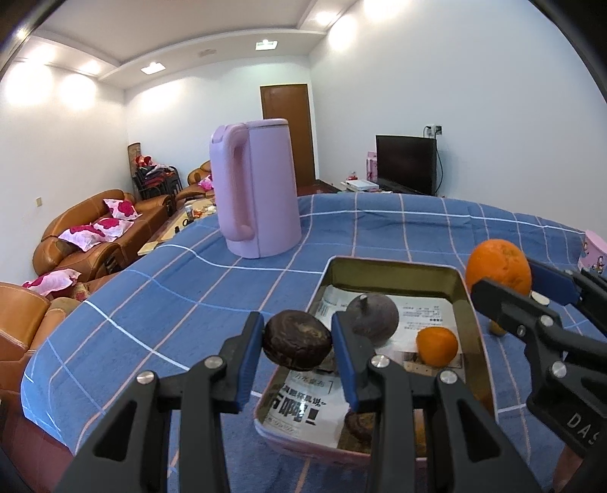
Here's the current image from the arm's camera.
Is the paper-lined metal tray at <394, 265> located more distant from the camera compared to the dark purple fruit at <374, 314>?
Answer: yes
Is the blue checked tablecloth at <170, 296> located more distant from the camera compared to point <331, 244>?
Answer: no
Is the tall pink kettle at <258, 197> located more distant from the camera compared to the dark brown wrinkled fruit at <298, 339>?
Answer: yes
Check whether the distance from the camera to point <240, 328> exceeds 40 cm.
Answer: no
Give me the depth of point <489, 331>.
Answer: 0.18 m
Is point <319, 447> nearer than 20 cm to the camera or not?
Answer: yes
